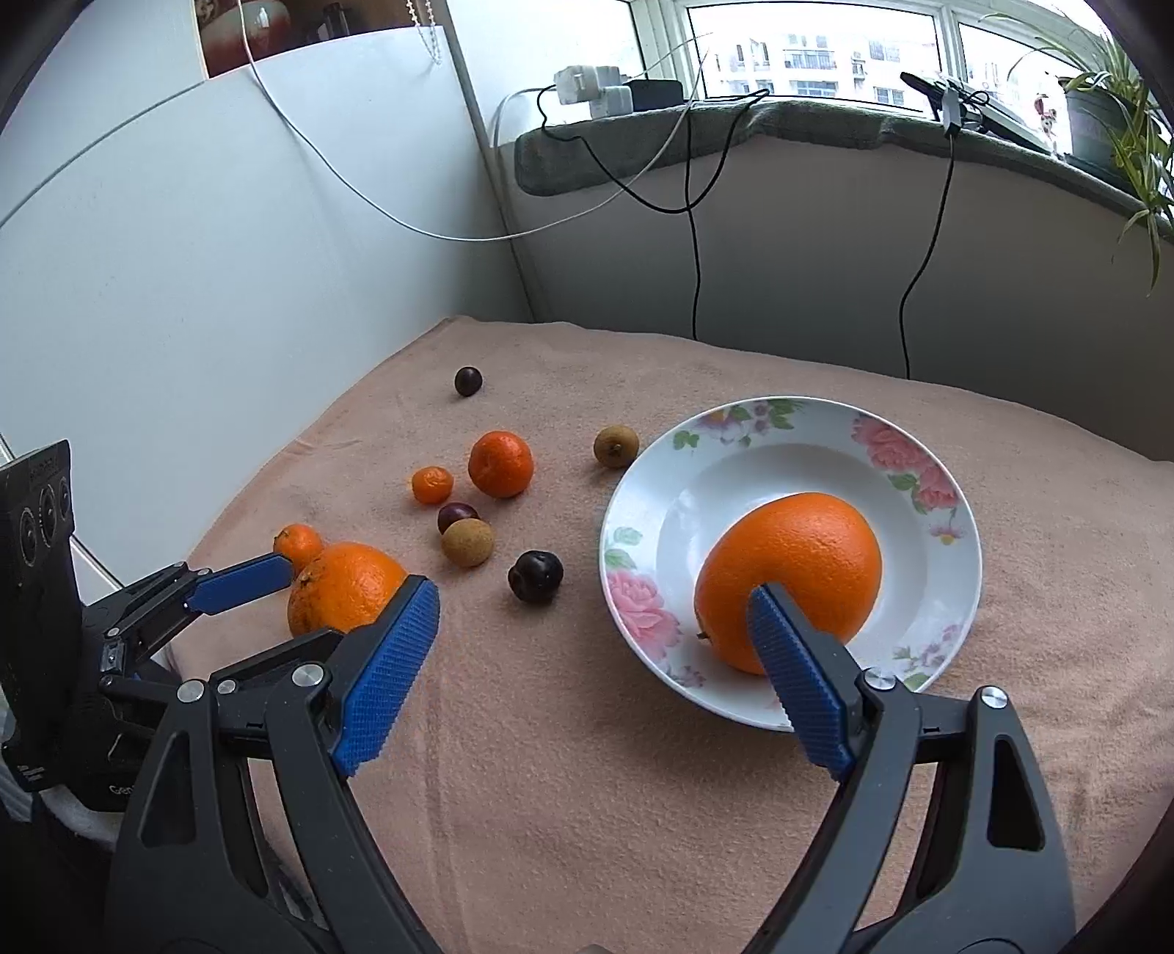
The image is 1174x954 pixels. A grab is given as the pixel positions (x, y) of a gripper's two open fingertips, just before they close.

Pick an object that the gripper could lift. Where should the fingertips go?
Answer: [[448, 404], [492, 367]]

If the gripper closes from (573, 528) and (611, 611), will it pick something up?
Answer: No

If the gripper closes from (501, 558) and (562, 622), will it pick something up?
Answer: Yes

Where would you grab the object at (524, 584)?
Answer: [[528, 633], [547, 536]]

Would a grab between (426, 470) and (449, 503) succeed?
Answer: Yes

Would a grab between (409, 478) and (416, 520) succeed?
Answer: No

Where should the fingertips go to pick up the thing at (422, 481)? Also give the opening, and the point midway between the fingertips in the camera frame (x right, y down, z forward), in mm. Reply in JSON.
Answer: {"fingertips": [[398, 500], [469, 467]], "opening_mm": 55, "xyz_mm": [-106, 14, 292]}

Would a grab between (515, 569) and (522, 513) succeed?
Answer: No

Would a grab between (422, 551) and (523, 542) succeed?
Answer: Yes

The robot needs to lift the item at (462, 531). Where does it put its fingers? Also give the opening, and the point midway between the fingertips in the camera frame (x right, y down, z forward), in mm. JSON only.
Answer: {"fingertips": [[415, 575], [526, 516]], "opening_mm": 72, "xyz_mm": [-67, 46, 245]}

